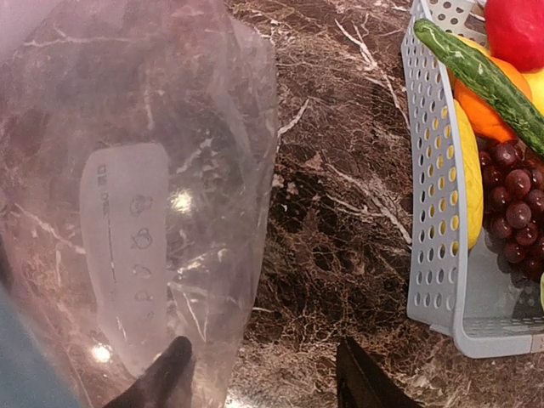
(1) How far does the hand need to go straight ahead to be even with the bag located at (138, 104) (metres)?
Solution: Ignoring sideways offset, the bag is ahead of the fingertips along the tool axis by 0.209 m.
(2) How long is a straight line from the fingertips to the yellow fruit located at (471, 161) (metres)?
Solution: The straight-line distance between the gripper tips and the yellow fruit located at (471, 161) is 0.187 m.
(3) Do I correct left or right to get aligned with the cucumber?
Solution: To line up with the cucumber, the gripper must shift right.
(4) Could you tell me how far to the left or right the bag is from the fingers (metres)?
Solution: The arm's lateral step to align the jaws with the bag is 0.123 m left.
(5) In the approach direction, what's the distance between the fingertips and the cucumber (metres)?
Solution: Along the tool axis, the cucumber sits beyond the tool tip by 0.102 m.
